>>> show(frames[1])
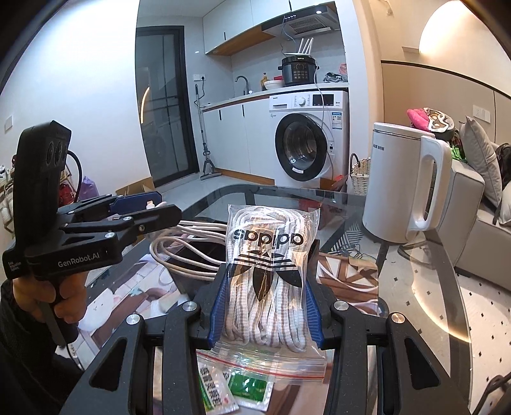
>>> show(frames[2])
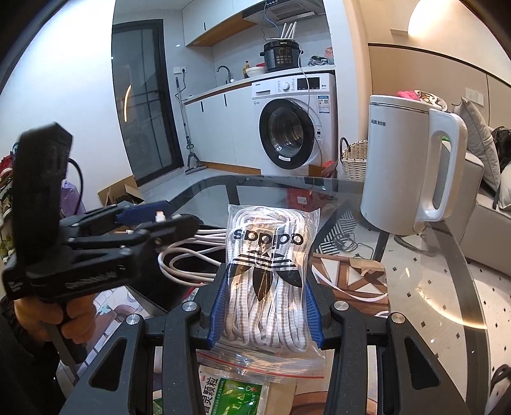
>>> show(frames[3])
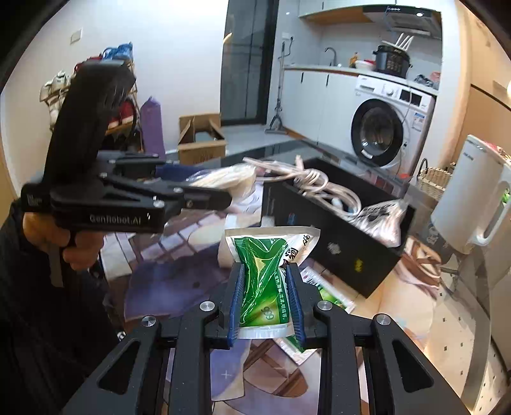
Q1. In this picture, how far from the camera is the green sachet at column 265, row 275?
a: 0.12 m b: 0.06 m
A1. a

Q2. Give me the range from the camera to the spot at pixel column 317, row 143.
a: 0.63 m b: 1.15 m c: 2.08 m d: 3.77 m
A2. a

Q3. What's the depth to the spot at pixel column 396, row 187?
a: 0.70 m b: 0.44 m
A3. b

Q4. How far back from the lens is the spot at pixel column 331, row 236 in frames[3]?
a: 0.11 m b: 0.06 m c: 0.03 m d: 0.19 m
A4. d

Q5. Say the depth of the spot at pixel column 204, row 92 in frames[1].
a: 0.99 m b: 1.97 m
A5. b

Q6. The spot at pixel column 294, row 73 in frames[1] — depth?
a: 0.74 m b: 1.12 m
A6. b

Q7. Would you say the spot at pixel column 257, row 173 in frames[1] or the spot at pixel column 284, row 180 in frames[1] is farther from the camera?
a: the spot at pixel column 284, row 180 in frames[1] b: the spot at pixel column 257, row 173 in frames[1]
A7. b

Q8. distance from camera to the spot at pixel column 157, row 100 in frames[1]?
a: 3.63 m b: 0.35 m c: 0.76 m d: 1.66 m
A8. d

